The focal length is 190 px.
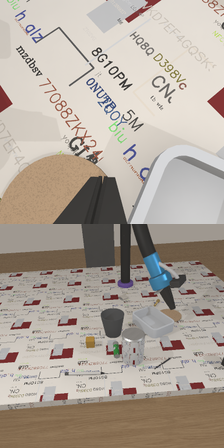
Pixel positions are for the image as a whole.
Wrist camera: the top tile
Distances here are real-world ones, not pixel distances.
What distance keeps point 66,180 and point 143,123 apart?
0.085 m

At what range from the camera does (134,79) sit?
198 mm

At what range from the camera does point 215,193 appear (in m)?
0.156

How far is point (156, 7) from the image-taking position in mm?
219

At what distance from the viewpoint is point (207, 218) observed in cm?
15.1

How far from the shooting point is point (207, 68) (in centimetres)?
19.1

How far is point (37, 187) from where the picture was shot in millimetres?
176

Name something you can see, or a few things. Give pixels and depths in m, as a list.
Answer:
- coaster [45, 189]: 0.174 m

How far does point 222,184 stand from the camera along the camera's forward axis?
157mm

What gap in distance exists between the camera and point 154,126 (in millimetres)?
181

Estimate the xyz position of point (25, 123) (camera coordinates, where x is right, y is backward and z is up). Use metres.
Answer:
(-0.084, -0.199, -0.011)

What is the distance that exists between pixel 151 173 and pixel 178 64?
0.120 meters

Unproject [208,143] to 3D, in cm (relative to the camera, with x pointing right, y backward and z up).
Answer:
(8.9, -17.0, -2.9)

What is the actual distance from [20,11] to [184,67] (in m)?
0.200
